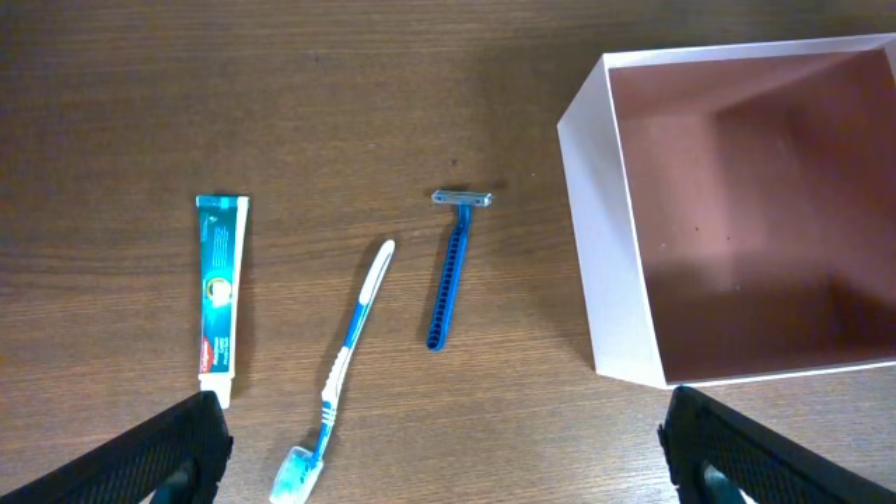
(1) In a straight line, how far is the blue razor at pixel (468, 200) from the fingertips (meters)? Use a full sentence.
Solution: The distance from the fingertips to the blue razor at pixel (468, 200) is 0.241 m.
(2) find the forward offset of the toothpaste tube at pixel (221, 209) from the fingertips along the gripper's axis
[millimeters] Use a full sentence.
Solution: The approach depth from the fingertips to the toothpaste tube at pixel (221, 209) is about 228 mm.
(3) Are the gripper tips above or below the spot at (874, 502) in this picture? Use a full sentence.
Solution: The gripper tips appear above the spot at (874, 502) in the picture.
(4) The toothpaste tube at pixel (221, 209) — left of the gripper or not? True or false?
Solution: True
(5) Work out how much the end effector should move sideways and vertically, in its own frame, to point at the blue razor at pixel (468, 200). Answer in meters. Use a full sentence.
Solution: To line the gripper up with the blue razor at pixel (468, 200) in its own frame, it should move 0.014 m right and 0.038 m down.
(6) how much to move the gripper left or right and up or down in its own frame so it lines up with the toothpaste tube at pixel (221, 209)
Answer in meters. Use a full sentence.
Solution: The sideways and vertical offset from the gripper's axis to the toothpaste tube at pixel (221, 209) is 0.160 m left and 0.040 m down.
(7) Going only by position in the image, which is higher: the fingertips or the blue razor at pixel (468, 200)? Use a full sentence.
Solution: The blue razor at pixel (468, 200) is higher in the image.
